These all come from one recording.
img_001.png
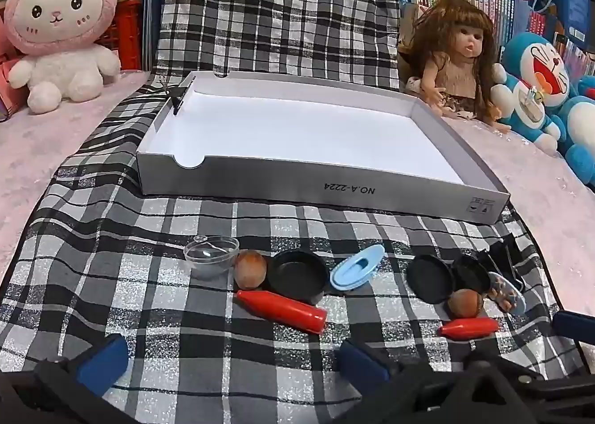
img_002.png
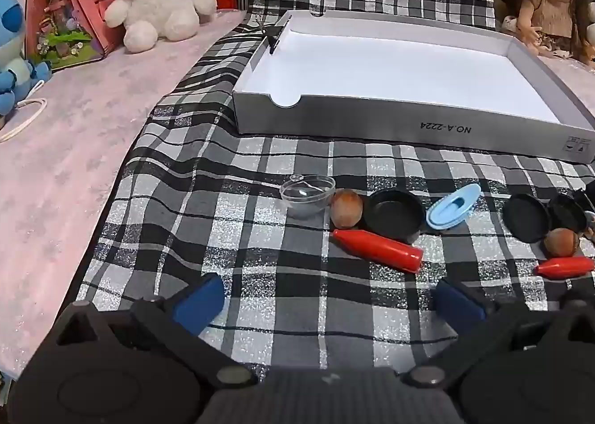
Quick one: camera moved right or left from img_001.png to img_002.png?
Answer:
left
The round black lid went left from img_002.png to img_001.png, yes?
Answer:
yes
